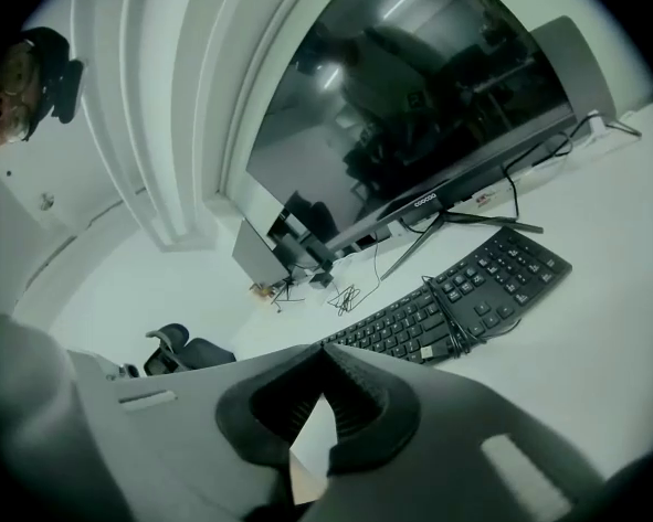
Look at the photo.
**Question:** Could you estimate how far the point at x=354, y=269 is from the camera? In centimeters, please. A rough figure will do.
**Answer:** 57 centimeters

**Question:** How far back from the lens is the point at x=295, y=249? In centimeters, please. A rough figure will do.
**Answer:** 84 centimeters

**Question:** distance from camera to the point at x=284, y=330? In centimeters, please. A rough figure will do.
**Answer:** 61 centimeters

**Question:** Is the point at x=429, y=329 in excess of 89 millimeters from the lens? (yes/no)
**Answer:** Yes

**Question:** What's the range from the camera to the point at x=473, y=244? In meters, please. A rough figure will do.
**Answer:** 0.24 meters

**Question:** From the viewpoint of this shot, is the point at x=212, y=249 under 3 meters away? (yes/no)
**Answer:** Yes

